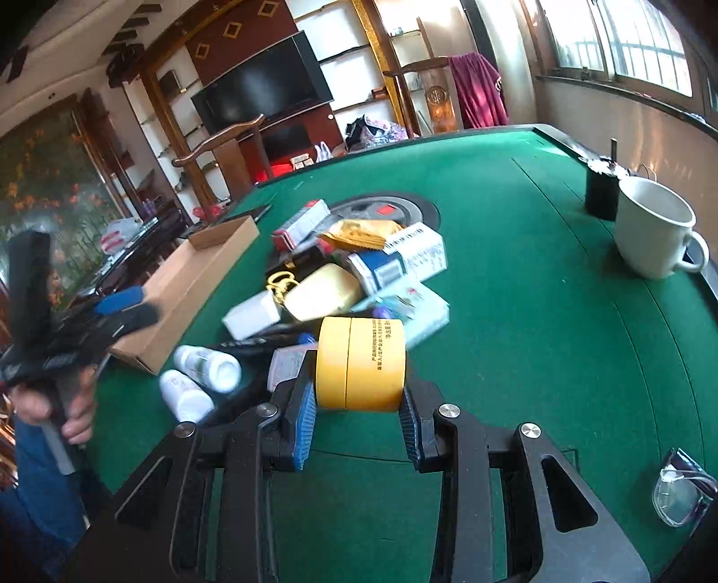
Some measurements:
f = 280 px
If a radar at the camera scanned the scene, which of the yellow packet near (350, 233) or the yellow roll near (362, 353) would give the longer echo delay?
The yellow packet
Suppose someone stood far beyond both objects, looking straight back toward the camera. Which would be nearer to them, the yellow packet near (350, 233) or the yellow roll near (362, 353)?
The yellow packet
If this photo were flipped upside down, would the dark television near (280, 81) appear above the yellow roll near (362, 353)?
No
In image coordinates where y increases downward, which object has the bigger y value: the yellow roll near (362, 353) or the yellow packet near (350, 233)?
The yellow roll
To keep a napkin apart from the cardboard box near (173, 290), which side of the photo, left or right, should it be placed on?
Right
